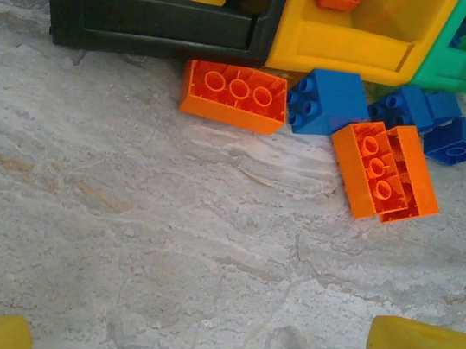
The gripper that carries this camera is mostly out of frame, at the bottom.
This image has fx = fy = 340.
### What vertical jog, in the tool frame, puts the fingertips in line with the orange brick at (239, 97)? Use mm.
up 44 mm

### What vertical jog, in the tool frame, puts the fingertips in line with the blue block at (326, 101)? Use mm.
up 41 mm

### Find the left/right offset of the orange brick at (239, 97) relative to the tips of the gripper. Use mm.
right 25 mm

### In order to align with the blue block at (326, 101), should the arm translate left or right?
right

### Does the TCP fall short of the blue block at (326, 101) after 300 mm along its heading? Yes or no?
no

